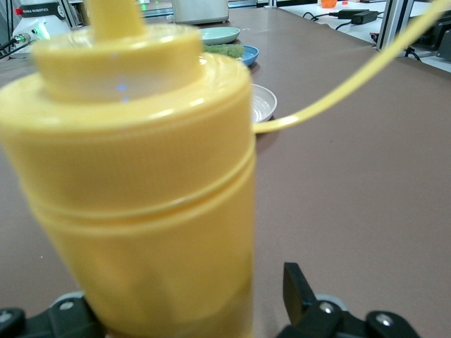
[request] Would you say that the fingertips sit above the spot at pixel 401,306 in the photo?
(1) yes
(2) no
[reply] 1
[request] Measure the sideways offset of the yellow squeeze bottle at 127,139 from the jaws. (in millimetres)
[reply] left 14 millimetres
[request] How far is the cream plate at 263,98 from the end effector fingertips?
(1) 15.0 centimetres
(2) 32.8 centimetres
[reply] 2
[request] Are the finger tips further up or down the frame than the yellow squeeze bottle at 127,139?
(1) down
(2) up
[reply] 1
